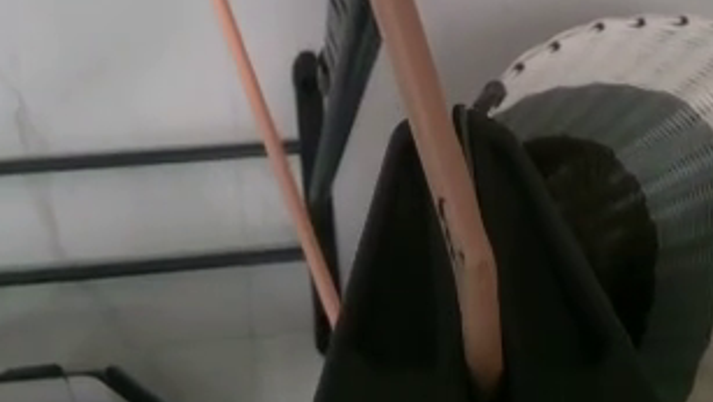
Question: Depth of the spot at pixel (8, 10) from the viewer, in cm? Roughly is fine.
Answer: From the lens, the spot at pixel (8, 10) is about 101 cm away.

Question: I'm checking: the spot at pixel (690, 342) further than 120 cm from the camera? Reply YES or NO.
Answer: NO

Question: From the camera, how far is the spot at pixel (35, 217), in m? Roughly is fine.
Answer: From where the picture was taken, the spot at pixel (35, 217) is about 0.98 m away.

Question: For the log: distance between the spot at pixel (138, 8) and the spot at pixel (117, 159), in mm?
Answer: The 3D distance between the spot at pixel (138, 8) and the spot at pixel (117, 159) comes to 213 mm.

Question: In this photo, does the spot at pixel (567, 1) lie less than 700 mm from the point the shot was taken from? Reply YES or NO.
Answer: NO

